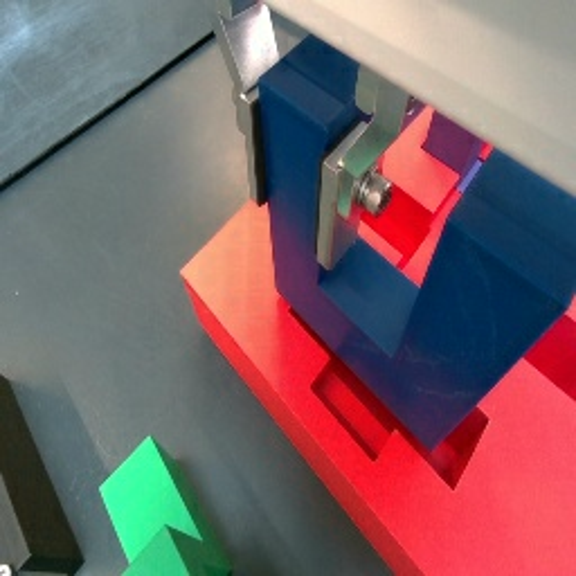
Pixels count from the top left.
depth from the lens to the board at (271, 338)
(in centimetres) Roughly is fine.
19
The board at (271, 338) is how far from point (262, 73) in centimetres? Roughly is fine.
10
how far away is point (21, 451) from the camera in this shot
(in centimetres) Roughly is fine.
21
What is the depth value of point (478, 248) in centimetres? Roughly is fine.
9
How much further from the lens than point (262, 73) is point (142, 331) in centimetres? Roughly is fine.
13
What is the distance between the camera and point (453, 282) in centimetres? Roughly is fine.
10
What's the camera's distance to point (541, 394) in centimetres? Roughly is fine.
17
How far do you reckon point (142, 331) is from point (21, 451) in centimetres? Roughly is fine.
9
